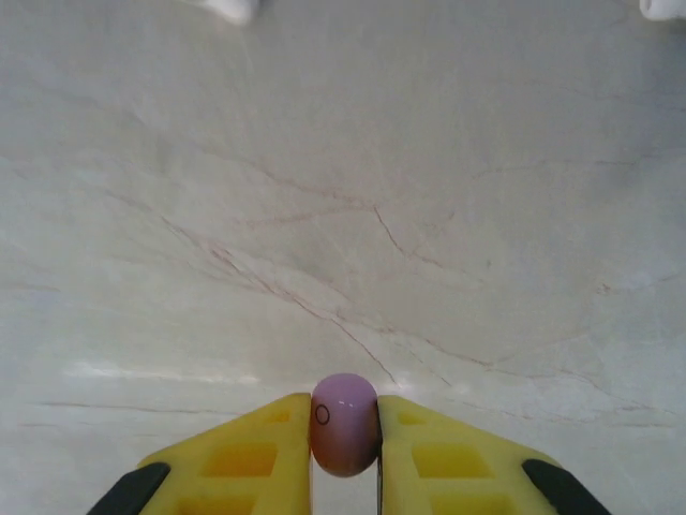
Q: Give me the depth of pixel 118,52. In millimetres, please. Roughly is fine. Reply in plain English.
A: That's 120 mm.
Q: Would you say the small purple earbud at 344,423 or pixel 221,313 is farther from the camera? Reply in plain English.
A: Pixel 221,313, it's more distant.
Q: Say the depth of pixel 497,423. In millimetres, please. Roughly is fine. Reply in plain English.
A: That's 138 mm.
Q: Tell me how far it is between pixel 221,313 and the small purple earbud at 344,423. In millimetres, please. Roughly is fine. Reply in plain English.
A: 64 mm or so.
